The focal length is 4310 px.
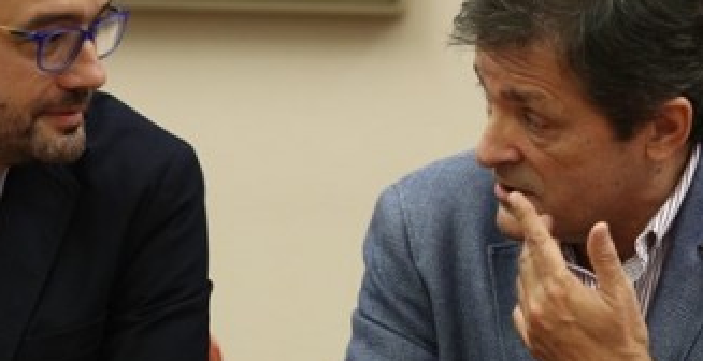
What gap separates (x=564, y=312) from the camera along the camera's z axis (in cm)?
502

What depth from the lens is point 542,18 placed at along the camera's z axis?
511 centimetres

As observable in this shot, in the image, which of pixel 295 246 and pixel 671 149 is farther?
pixel 295 246

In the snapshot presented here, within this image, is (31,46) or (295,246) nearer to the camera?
(31,46)

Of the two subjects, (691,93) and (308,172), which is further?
(308,172)

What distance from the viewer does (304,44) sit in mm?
7729

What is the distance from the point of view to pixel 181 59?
7779mm

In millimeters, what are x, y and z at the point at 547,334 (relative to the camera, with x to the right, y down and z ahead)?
(229, 180, 5060)

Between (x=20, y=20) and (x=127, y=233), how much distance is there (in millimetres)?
363

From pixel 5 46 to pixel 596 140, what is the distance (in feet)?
2.59

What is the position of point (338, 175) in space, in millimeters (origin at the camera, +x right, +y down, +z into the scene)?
(-23, -10, 7798)

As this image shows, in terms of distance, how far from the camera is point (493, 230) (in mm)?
5491

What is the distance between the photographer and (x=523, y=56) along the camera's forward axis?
203 inches

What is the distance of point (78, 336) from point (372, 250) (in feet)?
1.31

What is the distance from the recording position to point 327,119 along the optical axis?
777cm

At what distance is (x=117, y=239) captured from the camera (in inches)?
221

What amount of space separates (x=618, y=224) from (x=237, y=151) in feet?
8.16

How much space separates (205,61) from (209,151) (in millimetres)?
171

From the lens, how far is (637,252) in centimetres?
540

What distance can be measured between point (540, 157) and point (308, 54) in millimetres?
2527

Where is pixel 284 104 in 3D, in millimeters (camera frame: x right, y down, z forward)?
(-120, -138, 7774)
